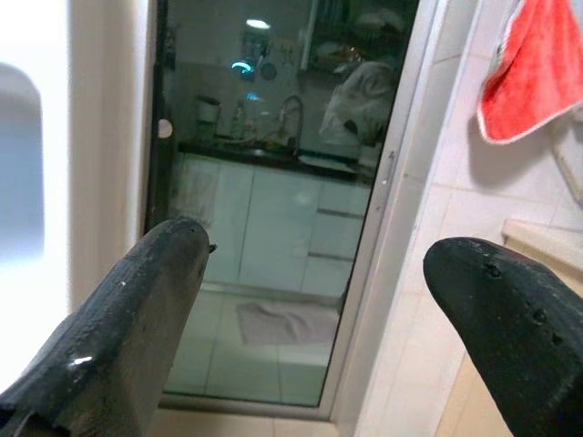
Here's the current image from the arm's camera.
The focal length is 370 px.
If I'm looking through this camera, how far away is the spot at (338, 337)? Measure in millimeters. Maybe 1020 millimeters.
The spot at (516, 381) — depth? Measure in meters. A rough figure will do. The camera is 0.07 meters from the spot at (516, 381).
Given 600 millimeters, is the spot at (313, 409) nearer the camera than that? no
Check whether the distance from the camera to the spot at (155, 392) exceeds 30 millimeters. yes
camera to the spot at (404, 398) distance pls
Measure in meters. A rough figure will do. The spot at (404, 398) sits about 0.96 meters away.
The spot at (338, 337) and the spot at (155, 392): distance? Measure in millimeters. Estimated: 1012 millimeters.
